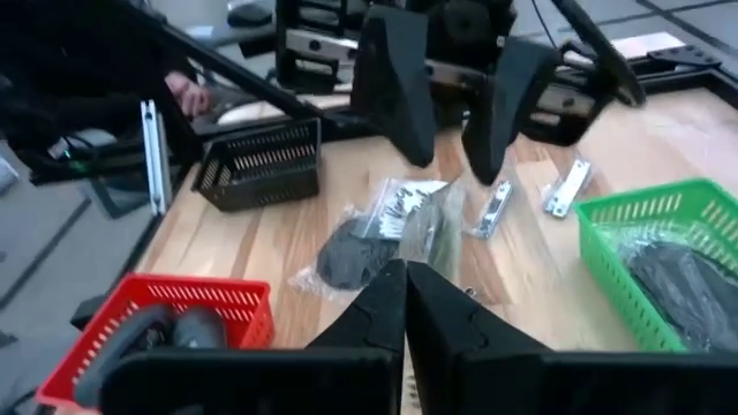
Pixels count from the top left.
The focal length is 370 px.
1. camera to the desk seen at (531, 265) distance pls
14 in.
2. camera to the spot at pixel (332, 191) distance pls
19 in.
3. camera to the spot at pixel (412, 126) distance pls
6 in.
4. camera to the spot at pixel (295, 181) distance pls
17 in.
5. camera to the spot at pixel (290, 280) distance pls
15 in.
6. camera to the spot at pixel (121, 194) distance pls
47 in.
